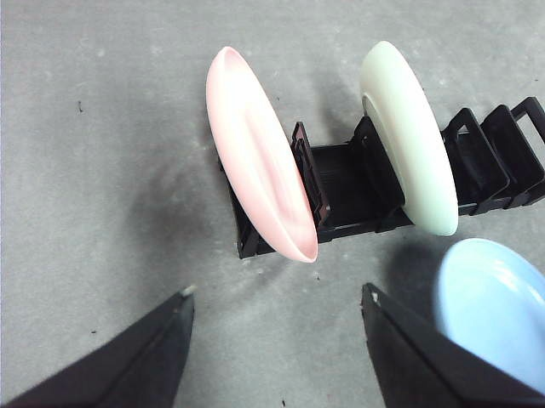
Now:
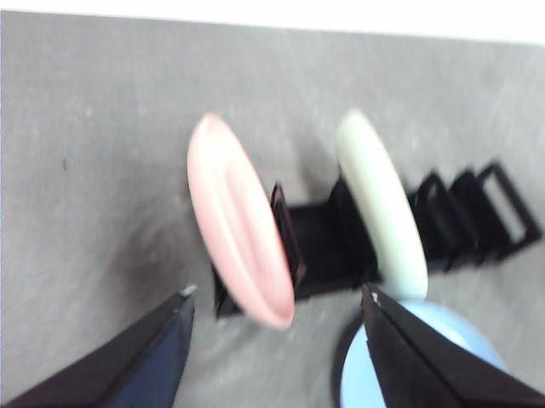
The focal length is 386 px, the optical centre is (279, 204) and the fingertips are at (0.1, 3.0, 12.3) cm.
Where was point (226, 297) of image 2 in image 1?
[250, 236]
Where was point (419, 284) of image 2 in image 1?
[448, 223]
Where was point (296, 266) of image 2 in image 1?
[319, 207]
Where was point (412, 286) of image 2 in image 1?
[441, 225]
